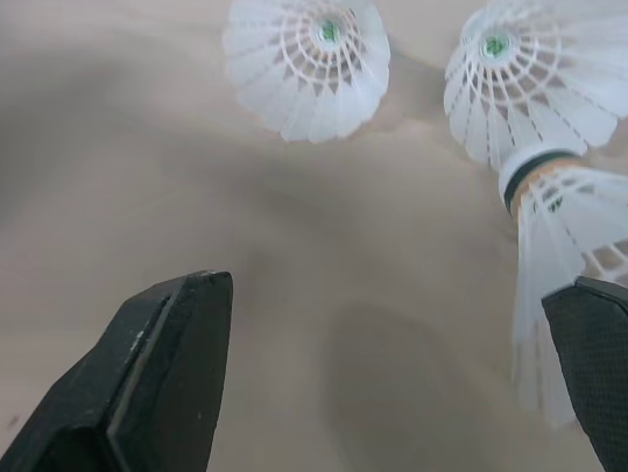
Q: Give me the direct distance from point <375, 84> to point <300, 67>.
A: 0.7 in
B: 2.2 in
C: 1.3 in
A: C
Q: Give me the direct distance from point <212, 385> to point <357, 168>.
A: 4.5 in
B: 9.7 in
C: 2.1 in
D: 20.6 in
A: A
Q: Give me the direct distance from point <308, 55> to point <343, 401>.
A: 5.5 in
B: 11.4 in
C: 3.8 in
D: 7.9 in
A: A
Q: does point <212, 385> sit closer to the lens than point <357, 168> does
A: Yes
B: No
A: A
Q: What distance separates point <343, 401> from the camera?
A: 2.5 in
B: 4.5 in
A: B
